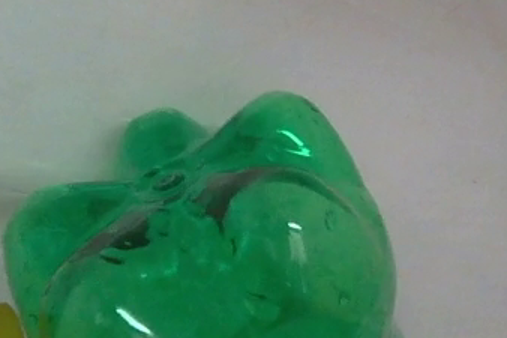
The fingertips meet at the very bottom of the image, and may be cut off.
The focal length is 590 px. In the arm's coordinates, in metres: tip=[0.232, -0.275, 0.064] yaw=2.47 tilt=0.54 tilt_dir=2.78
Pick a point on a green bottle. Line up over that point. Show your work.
Green bottle: pixel (207, 293)
Going straight down, the gripper lands at: (301, 331)
Offset right in the image ≈ -0.016 m
Offset up in the image ≈ 0.013 m
Image right, in the arm's axes = (cos(yaw), sin(yaw)) = (cos(2.47), sin(2.47)) = (-0.783, 0.622)
Image up, in the arm's axes = (-sin(yaw), cos(yaw)) = (-0.622, -0.783)
Move = offset right · image right + offset up · image up = -0.016 · (-0.783, 0.622) + 0.013 · (-0.622, -0.783) = (0.004, -0.020) m
New position = tip + move = (0.232, -0.275) + (0.004, -0.020) = (0.236, -0.295) m
Length of the move = √(0.004² + (-0.020)²) = 0.02040 m
Lined up before the move (within 0.02 m)? 0.02040 ≥ 0.02, so no
